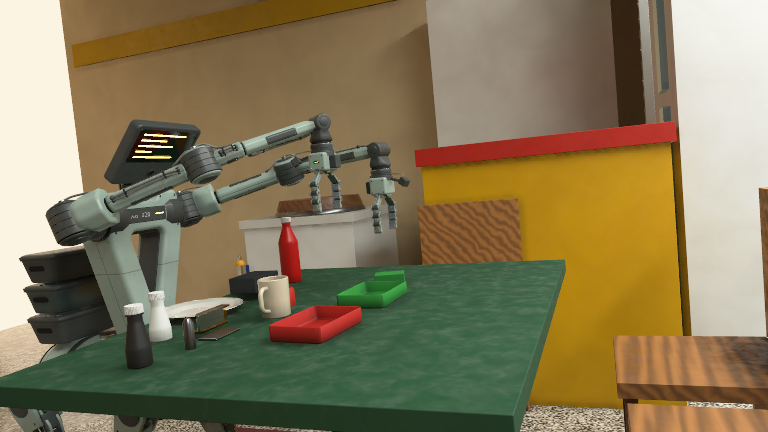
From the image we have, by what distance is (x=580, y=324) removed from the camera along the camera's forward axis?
8.216 feet

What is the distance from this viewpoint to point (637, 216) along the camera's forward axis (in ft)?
7.829

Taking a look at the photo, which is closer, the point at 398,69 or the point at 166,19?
the point at 398,69

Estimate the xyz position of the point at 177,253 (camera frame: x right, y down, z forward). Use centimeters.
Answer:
(-62.2, 11.3, 173.6)

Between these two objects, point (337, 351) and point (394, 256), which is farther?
point (394, 256)

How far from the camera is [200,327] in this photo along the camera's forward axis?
1.264 meters

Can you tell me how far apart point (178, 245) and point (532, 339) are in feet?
3.731

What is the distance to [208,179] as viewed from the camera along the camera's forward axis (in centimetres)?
146.9

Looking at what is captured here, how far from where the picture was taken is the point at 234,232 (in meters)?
4.804

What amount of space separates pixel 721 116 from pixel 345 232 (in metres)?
1.984

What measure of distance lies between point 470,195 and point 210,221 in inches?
115.33

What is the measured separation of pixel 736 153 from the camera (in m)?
2.373

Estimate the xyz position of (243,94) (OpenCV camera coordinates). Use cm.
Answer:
(-113.5, -98.1, 465.5)

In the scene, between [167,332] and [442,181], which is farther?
[442,181]

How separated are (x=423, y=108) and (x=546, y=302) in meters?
2.990

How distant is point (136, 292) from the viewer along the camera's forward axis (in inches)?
61.99

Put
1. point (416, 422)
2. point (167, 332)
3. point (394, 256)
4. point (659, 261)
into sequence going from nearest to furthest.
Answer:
1. point (416, 422)
2. point (167, 332)
3. point (659, 261)
4. point (394, 256)

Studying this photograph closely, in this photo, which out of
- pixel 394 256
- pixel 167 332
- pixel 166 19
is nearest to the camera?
pixel 167 332

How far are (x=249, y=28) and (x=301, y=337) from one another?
3.915 m

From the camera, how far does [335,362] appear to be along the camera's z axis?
3.355 feet

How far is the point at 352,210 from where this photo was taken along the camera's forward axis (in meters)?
3.585

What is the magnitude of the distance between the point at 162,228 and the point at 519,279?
104.3cm

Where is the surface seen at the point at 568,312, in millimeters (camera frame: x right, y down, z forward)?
(806, 421, 2517)
